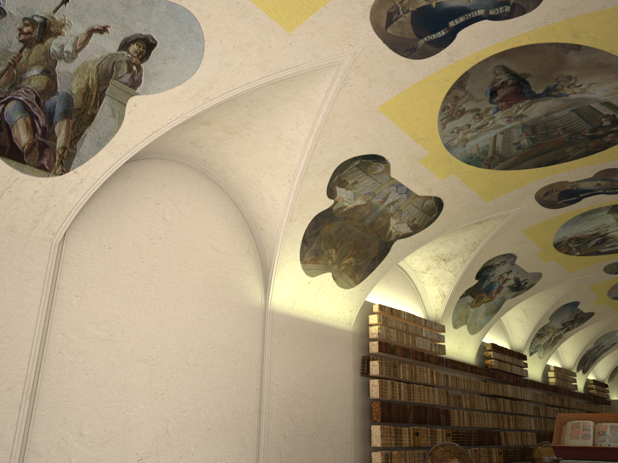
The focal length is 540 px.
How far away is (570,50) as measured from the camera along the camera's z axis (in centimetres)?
859

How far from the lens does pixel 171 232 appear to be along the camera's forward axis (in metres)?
9.95

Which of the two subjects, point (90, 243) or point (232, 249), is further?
point (232, 249)

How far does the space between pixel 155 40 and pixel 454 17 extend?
14.5 ft

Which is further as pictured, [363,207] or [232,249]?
[363,207]

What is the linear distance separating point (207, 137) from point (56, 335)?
4.33 meters

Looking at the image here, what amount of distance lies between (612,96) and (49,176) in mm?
9607

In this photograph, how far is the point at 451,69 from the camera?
916 cm

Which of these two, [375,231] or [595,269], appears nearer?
[375,231]

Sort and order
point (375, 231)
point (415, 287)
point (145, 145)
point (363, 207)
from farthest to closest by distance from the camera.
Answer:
1. point (415, 287)
2. point (375, 231)
3. point (363, 207)
4. point (145, 145)

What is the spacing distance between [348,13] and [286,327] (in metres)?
6.65

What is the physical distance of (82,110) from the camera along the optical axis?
7.69 m

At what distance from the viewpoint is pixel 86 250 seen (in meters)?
8.55

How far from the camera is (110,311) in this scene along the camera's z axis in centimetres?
866

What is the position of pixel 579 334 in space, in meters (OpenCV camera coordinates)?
(14.01, 4.78, 27.75)

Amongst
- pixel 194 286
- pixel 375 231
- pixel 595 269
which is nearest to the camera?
pixel 194 286

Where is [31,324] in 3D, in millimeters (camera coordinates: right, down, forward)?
(-3928, 1167, 7563)

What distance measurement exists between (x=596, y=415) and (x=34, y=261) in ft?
31.2

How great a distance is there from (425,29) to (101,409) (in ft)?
25.3

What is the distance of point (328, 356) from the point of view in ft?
41.9

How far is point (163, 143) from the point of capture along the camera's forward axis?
965 cm

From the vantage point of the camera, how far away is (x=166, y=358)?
30.6 ft

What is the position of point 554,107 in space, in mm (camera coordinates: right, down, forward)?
(4668, -2575, 10181)
